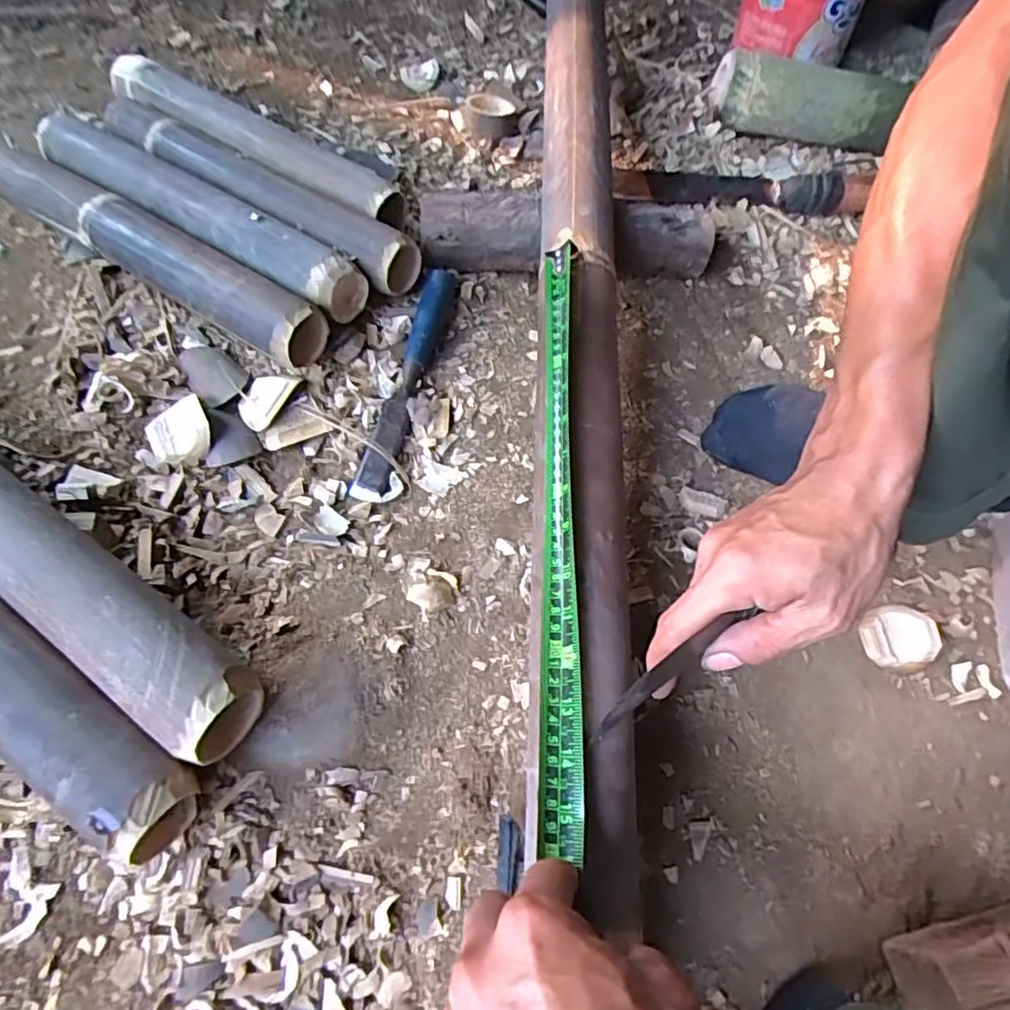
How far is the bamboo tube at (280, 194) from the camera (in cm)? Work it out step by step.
Edges: (116, 99), (418, 278)
Physical size ≈ 33.7 cm
Size in pixels = √((418 − 116)² + (278 − 99)²) = 351 px
Focal length ≈ 610 px
Depth = focal length × physical size / size in pixels = 610 × 33.7 / 351 = 58.6 cm
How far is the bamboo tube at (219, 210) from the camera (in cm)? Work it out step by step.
Edges: (42, 121), (366, 304)
Physical size ≈ 33.8 cm
Size in pixels = √((366 − 42)² + (304 − 121)²) = 372 px
Depth = focal length × physical size / size in pixels = 610 × 33.8 / 372 = 55.4 cm
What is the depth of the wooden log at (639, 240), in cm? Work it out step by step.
Edges: (419, 229), (714, 238)
Physical size ≈ 28.3 cm
Size in pixels = √((714 − 419)² + (238 − 229)²) = 295 px
Depth = focal length × physical size / size in pixels = 610 × 28.3 / 295 = 58.5 cm
